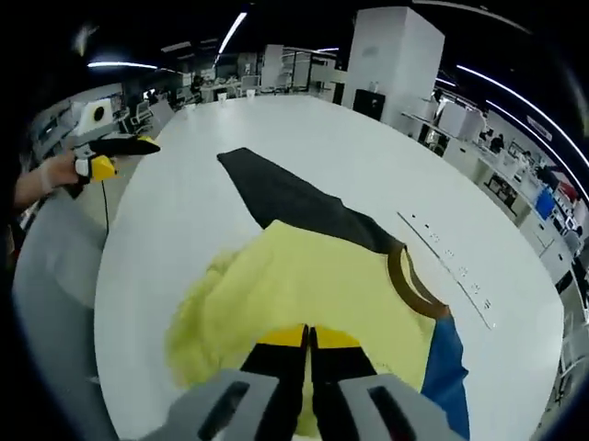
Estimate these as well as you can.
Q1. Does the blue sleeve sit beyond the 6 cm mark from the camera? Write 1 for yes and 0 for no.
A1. 1

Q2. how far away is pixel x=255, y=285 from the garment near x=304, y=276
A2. Just about 5.8 cm.

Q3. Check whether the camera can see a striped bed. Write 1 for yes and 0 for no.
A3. 0

